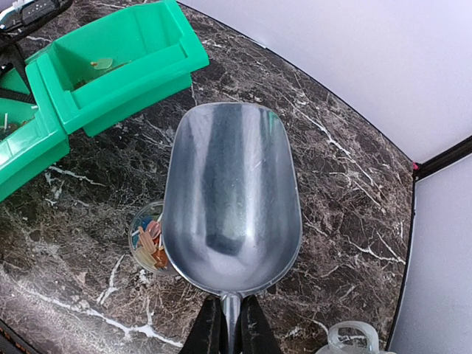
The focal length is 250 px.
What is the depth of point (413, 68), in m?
0.420
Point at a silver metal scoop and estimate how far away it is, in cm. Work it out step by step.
Position in the image: (231, 217)
Opposite edges: (163, 228), (301, 228)
Size in pixels = 301 − 163 = 138 px
True size ≈ 6.0 cm
Depth = focal length × true size ÷ size in pixels = 250 × 6.0 ÷ 138 = 10.9 cm
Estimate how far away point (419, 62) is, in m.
0.399
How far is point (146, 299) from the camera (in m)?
0.278
